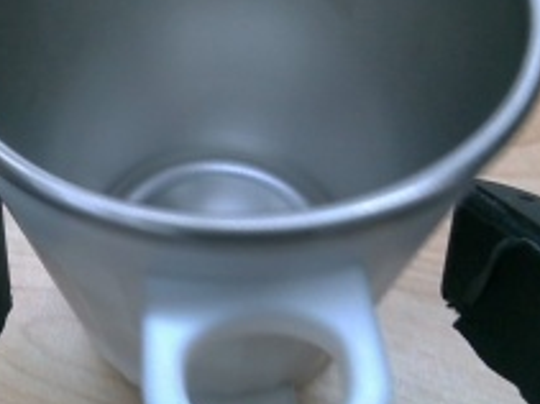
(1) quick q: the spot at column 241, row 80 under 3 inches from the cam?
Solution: nope
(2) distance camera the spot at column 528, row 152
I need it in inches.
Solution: 7.8 inches
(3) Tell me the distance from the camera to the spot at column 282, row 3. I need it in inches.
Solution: 4.2 inches
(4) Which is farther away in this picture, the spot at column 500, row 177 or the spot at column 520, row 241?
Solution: the spot at column 500, row 177
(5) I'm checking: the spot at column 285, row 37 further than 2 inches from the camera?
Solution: yep
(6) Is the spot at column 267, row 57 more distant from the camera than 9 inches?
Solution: nope
